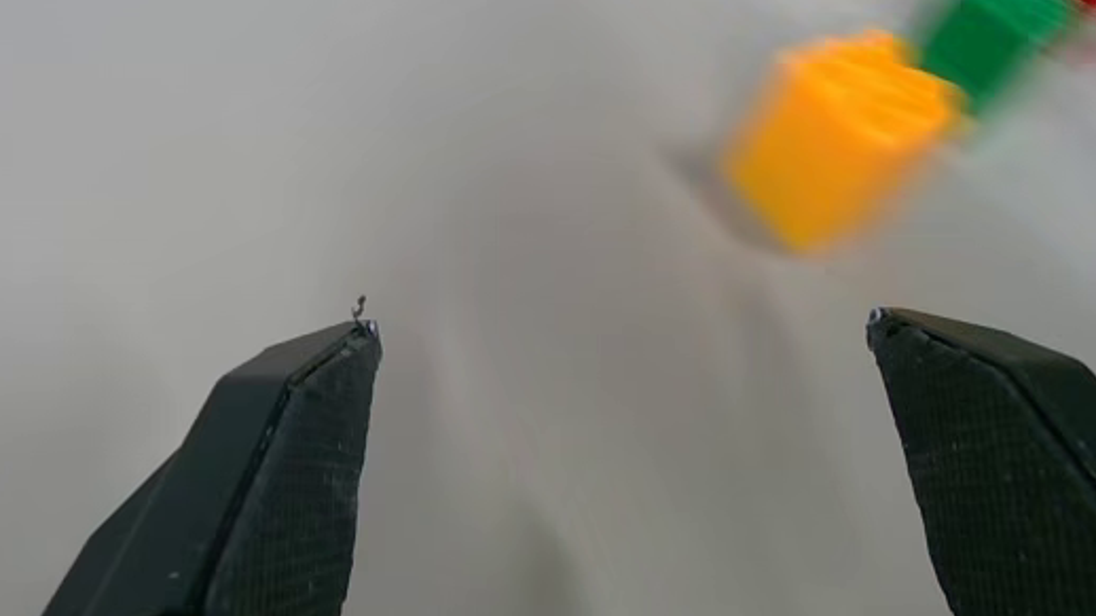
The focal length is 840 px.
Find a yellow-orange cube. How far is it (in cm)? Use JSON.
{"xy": [843, 121], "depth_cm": 17.7}
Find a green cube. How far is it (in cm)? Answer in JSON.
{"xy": [980, 45], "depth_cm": 22.4}
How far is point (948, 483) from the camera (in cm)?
8.4
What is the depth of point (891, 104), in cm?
18.0
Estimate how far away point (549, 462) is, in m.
0.157
